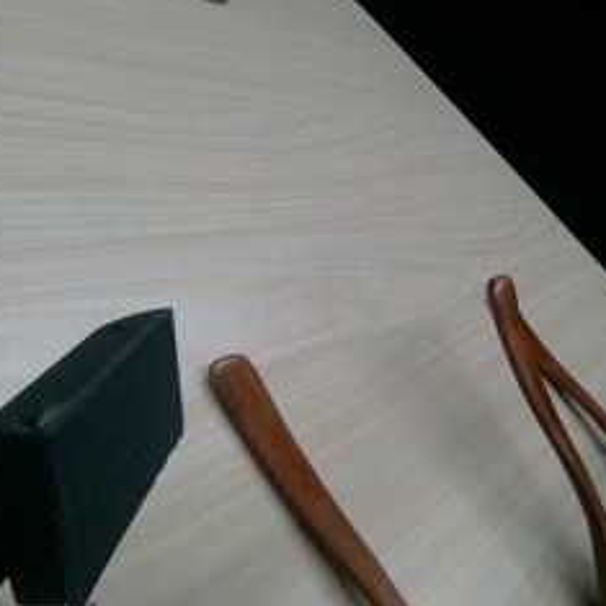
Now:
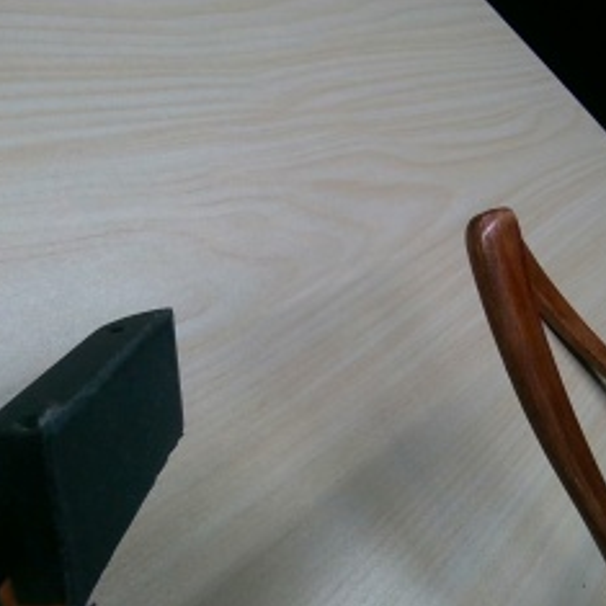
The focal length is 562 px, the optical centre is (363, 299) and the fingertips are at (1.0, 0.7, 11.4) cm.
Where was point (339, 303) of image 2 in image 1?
[405, 332]
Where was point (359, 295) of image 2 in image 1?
[416, 329]
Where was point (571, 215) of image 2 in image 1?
[548, 293]
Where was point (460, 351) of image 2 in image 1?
[480, 368]
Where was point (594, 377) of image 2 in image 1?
[565, 399]
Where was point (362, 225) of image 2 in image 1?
[413, 289]
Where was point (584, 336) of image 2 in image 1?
[558, 371]
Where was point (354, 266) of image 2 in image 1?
[411, 313]
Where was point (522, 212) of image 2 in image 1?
[514, 288]
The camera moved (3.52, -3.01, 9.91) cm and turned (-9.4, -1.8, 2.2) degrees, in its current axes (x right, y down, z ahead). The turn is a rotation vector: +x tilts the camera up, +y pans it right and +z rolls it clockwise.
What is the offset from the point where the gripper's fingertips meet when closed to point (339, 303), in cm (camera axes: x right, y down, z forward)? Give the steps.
In image 1: (405, 332)
Lens distortion: small
With the camera's turn undone = (405, 332) rotated by (9.4, 1.8, -2.2) degrees = (423, 238)
Shift in x = 423 - 339 = 84 px
Pixels from centre = 423 - 363 = 60 px
Depth = (focal length * move right - pixels from centre * move ahead) / shift = (562 * 3.52 - 60 * 9.91) / 84 = (1978.24 - 594.6) / 84 = 1383.64 / 84 = 16.5 cm
Right of the camera = (x - centre x) * depth / focal length = (339 - 363) * 16.5 / 562 = -0.7 cm
Down from the camera = (y - centre y) * depth / focal length = (303 - 299) * 16.5 / 562 = 0.1 cm
From the fingertips = (right, down, depth) - fingertips = (-0.7, 0.1, 16.5) - (1.0, 0.7, 11.4) = (-1.7, -0.6, 5.1) cm
Between the fingers? no
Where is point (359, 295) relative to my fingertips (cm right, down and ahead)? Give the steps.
In image 1: (416, 329)
Lens distortion: small
With the camera's turn undone = (416, 329) rotated by (9.4, 1.8, -2.2) degrees = (434, 234)
Shift in x = 434 - 359 = 75 px
Pixels from centre = 434 - 363 = 71 px
Depth = (focal length * move right - pixels from centre * move ahead) / shift = (562 * 3.52 - 71 * 9.91) / 75 = (1978.24 - 703.61) / 75 = 1274.63 / 75 = 17.0 cm
Right of the camera = (x - centre x) * depth / focal length = (359 - 363) * 17.0 / 562 = -0.1 cm
Down from the camera = (y - centre y) * depth / focal length = (295 - 299) * 17.0 / 562 = -0.1 cm
From the fingertips = (right, down, depth) - fingertips = (-0.1, -0.1, 17.0) - (1.0, 0.7, 11.4) = (-1.1, -0.8, 5.6) cm
Between the fingers? no
